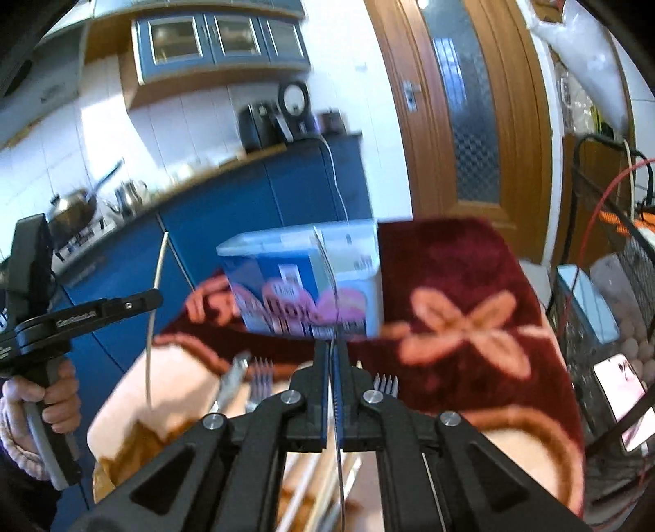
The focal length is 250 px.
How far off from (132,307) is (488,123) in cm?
146.8

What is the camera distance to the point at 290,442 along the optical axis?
6.5 centimetres

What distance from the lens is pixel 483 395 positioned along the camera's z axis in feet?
0.562

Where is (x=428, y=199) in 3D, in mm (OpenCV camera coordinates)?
(587, -502, 1339)

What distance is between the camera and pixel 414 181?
1.324 metres

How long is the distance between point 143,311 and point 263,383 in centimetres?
13.9

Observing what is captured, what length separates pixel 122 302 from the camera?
0.150 meters

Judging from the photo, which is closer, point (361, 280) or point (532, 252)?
point (361, 280)

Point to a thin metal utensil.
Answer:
[328, 266]

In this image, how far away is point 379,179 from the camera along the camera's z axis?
1.474m

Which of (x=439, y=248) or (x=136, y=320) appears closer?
(x=439, y=248)

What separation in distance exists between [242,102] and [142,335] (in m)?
1.397

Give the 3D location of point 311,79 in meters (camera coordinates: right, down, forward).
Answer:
(-0.110, -1.340, 1.236)

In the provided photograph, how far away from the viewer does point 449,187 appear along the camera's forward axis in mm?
1225

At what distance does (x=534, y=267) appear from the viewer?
3.609 ft

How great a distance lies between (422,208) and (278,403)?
5.008 ft

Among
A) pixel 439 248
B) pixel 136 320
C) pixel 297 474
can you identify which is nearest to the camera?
pixel 297 474

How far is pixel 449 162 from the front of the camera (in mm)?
1139
